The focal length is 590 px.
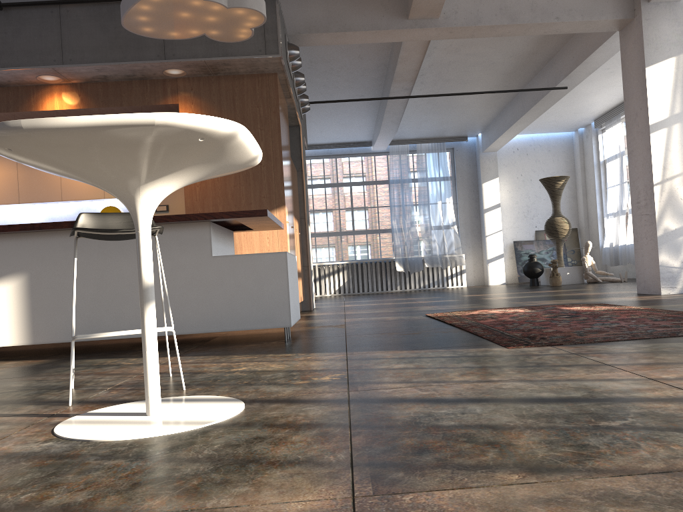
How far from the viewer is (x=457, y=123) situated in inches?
556

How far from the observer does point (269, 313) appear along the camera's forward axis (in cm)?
429

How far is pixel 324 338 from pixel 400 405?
2462mm

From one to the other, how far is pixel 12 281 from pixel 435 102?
9.67 meters

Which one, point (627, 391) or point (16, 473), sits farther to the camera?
point (627, 391)

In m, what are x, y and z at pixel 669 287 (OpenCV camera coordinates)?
(3.57, 0.22, 6.96)

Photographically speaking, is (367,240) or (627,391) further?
(367,240)

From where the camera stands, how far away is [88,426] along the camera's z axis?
195cm

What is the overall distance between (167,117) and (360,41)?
613 cm

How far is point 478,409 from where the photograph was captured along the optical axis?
1.86 m

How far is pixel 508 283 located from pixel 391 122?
624 cm

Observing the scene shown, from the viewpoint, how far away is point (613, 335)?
345cm

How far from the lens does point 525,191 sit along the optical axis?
52.3 feet

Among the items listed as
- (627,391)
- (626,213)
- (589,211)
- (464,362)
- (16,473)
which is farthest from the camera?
(589,211)

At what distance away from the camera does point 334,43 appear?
732cm

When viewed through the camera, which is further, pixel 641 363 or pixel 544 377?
pixel 641 363

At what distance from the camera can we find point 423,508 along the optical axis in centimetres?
110

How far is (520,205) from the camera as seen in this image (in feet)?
52.3

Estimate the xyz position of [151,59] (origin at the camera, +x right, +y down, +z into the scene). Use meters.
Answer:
(-2.15, -2.09, 5.89)

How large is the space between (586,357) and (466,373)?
24.8 inches

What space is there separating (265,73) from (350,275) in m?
9.27

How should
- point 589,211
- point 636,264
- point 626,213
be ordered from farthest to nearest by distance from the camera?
point 589,211 → point 626,213 → point 636,264

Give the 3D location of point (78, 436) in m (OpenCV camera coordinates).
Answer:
(-0.89, 0.52, 1.82)
